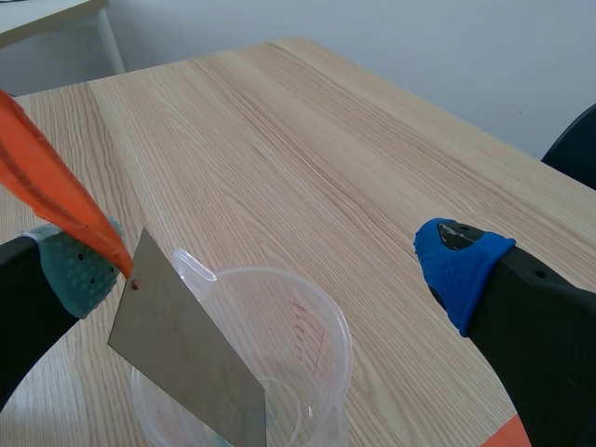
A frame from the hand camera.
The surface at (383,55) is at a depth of 77.0 cm.
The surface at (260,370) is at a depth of 24.1 cm.
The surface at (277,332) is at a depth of 25.7 cm.
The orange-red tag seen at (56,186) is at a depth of 7.7 cm.
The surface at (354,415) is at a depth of 22.1 cm.
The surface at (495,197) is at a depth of 36.5 cm.
